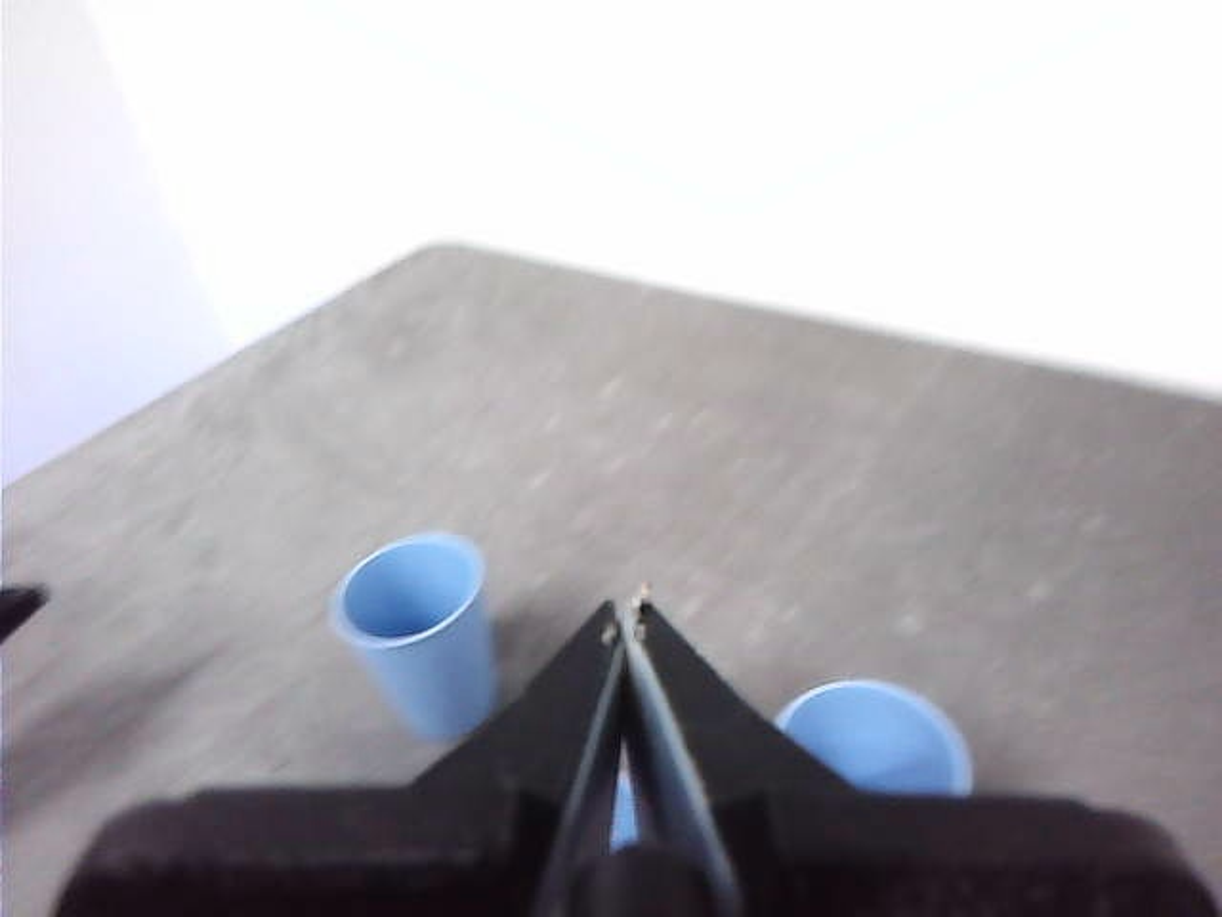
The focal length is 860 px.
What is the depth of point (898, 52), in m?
0.68
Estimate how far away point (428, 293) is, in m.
1.03
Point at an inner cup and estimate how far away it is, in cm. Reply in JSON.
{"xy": [409, 587], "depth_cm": 52.9}
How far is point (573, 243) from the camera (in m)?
1.01
